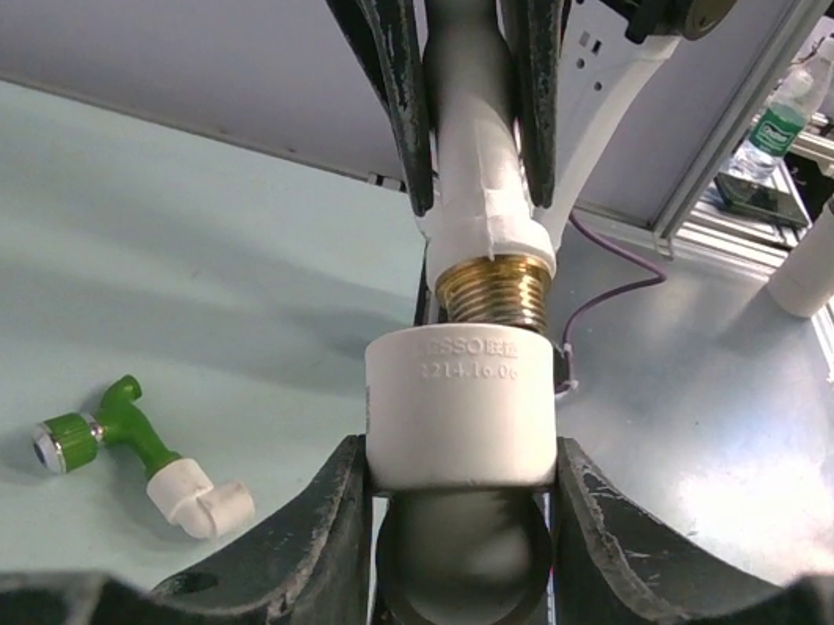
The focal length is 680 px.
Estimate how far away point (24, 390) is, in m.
0.503
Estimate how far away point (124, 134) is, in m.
0.715
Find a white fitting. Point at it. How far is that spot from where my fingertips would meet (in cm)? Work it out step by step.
Where the fingertips would meet: at (471, 448), depth ≈ 14.9 cm
White fitting: at (206, 508), depth ≈ 45.4 cm
Ahead = object depth - fingertip depth = 45.4 - 14.9 = 30.5 cm
Right of the fingertips ≈ -18.4 cm
Down from the fingertips ≈ 7.7 cm
Straight-line distance = sqrt(ahead^2 + right^2 + down^2) = sqrt(30.5^2 + (-18.4)^2 + 7.7^2) = 36.4 cm
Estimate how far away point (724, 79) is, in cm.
77.8
